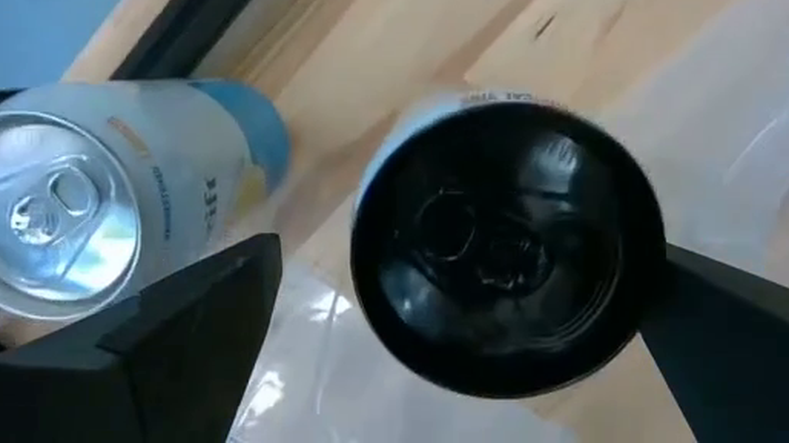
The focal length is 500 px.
Prompt: In which direction, leftward or rightward from the camera, would a sideways sweep of the black can at (505, 247) bring it into contact with the silver can at (56, 204)? Format: JSON
Response: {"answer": "leftward"}

Prompt: Which way do you tap the black can at (505, 247), left or right in this view, to open the gap between it and the silver can at (56, 204)? Format: JSON
Response: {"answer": "right"}

